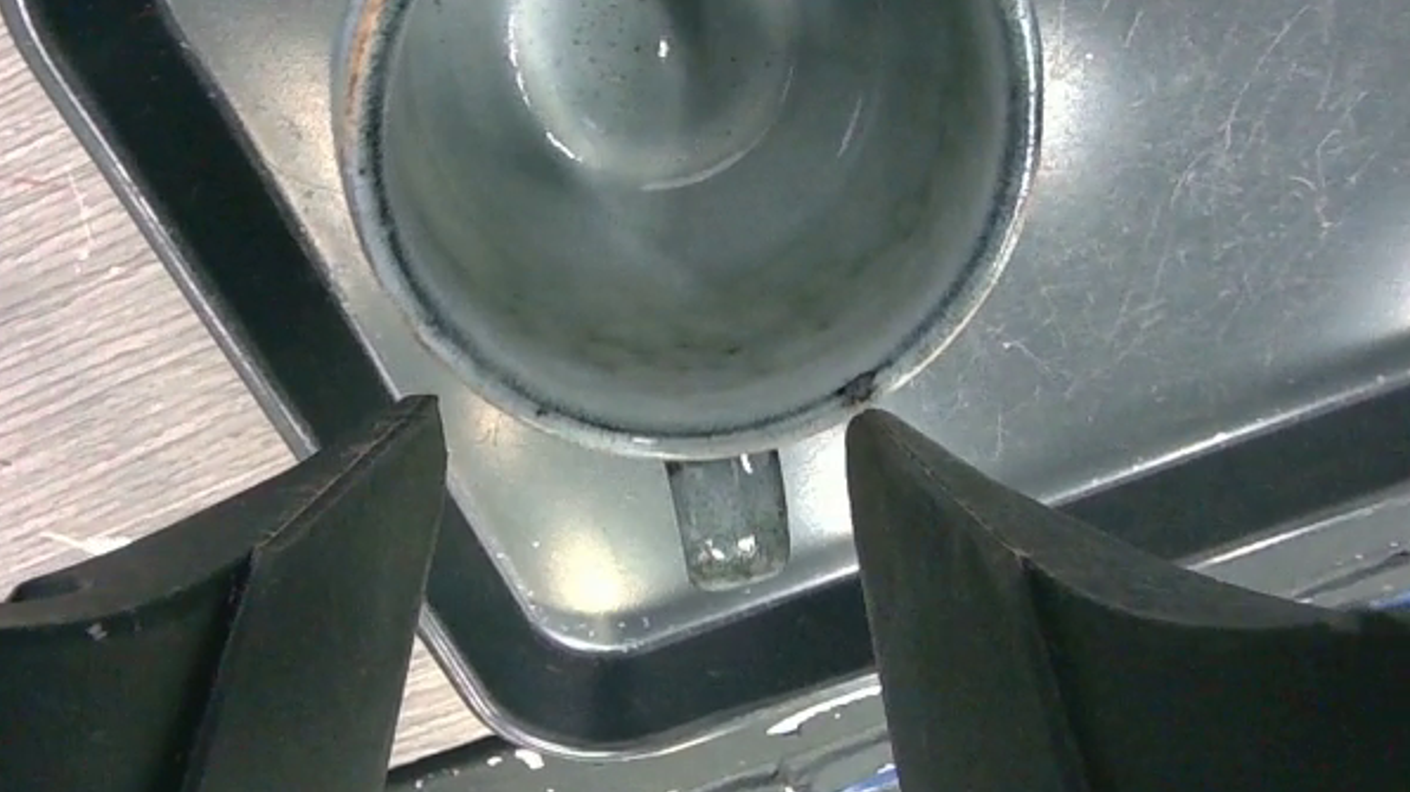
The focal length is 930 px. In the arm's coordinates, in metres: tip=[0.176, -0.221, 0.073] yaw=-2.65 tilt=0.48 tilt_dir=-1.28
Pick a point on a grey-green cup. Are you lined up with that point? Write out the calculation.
Grey-green cup: pixel (680, 98)
Going straight down, the gripper lands at: (642, 419)
Error right in the picture ~ 0.013 m
Error up in the picture ~ 0.041 m
Picture right, in the arm's axes = (cos(yaw), sin(yaw)) = (cos(-2.65), sin(-2.65)) = (-0.882, -0.472)
Picture up, in the arm's axes = (-sin(yaw), cos(yaw)) = (0.472, -0.882)
Move = error right * picture right + error up * picture up = 0.013 * (-0.882, -0.472) + 0.041 * (0.472, -0.882) = (0.008, -0.042) m
Target = tip + move = (0.176, -0.221) + (0.008, -0.042) = (0.184, -0.263) m
Distance to move = sqrt(0.008**2 + (-0.042)**2) = 0.043 m
Lined up (within 0.02 m)? 0.043 >= 0.02, so no
